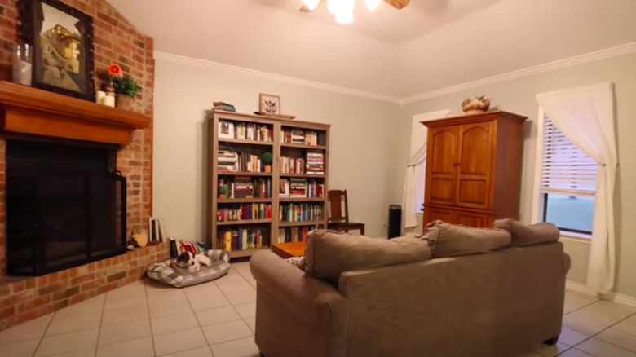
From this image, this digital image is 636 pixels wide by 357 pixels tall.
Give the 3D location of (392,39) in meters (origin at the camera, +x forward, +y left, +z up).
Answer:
(4.06, -0.94, 1.74)

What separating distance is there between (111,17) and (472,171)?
4141 mm

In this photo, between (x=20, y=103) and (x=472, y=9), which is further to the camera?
(x=472, y=9)

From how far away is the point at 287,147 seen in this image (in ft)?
14.8

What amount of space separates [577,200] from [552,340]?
1909mm

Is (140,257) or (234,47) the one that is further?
(234,47)

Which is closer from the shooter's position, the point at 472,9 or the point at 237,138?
the point at 472,9

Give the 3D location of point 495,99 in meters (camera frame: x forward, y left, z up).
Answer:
(4.20, -2.30, 1.03)

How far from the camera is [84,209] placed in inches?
113

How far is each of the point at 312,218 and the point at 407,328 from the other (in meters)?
3.07

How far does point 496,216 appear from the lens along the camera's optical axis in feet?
11.9

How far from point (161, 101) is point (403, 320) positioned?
3550 millimetres

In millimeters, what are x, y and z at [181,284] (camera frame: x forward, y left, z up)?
(3119, 1317, -1026)

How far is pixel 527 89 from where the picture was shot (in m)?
3.85

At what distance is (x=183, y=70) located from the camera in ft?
12.9

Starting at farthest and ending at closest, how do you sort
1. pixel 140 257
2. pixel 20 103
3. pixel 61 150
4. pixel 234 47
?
pixel 234 47
pixel 140 257
pixel 61 150
pixel 20 103

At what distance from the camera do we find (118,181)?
318 centimetres

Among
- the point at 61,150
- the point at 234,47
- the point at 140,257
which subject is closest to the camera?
the point at 61,150

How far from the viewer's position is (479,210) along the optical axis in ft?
12.0

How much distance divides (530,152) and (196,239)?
13.7ft

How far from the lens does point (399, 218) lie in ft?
17.3

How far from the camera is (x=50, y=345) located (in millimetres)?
2086

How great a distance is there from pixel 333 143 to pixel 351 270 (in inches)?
144
